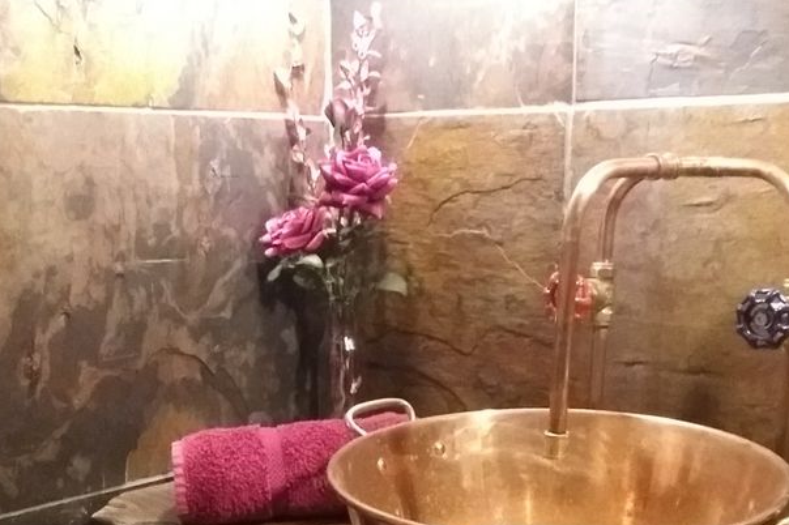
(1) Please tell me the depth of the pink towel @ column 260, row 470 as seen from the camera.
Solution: 142.6cm.
